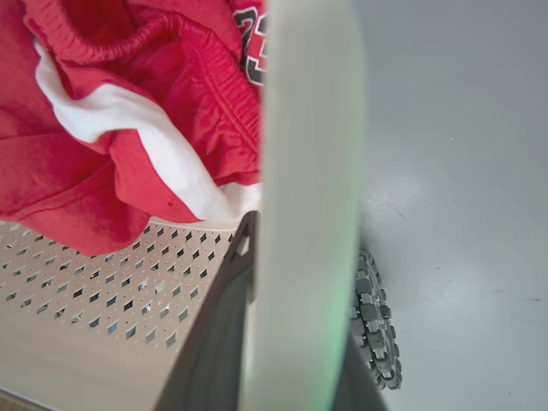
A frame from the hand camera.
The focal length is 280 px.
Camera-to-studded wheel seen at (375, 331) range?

0.35 m

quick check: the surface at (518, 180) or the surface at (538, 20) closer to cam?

The surface at (538, 20)

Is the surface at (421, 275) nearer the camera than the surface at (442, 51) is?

No

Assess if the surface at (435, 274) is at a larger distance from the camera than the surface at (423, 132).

Yes

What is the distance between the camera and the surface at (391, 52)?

0.35 m

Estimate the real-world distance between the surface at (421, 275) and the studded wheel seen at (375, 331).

0.20 m

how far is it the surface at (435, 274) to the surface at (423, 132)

0.25 m

